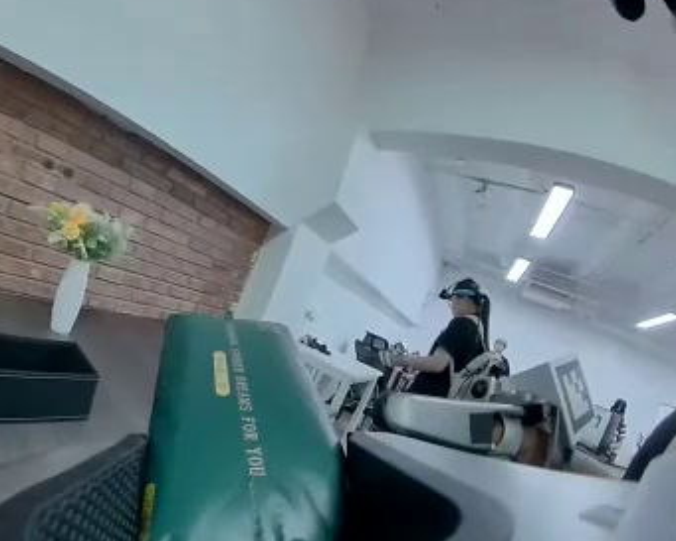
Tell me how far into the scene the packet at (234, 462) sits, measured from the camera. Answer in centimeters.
7.4 centimeters
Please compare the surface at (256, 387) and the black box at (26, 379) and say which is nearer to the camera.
the surface at (256, 387)
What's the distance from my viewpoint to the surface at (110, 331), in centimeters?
73.1 centimeters
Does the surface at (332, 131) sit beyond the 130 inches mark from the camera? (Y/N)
N
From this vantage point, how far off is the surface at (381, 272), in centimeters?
306.6 centimeters
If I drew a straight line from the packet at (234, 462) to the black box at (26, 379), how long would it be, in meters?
0.423 meters
